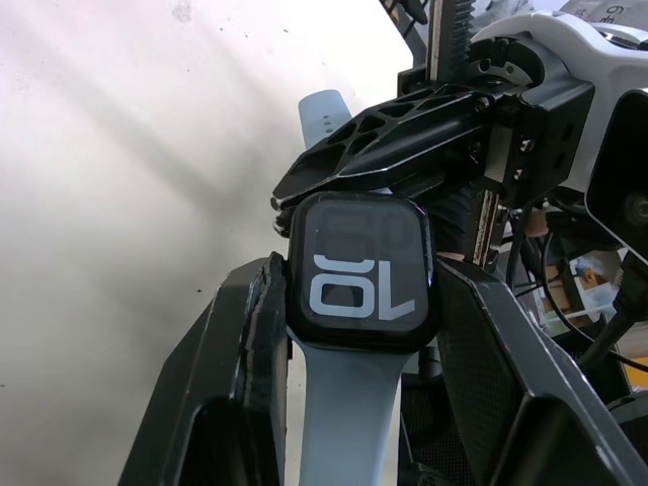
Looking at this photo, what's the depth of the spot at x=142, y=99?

It's 18.6 cm away.

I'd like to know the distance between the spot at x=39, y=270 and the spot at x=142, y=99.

That's roughly 9.8 cm.

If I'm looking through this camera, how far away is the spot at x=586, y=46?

Roughly 11.7 cm.

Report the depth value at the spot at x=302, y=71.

Its depth is about 32.4 cm.

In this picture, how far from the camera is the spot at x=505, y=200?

Maybe 13.4 cm.

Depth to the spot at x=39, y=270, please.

Estimated at 12.7 cm.

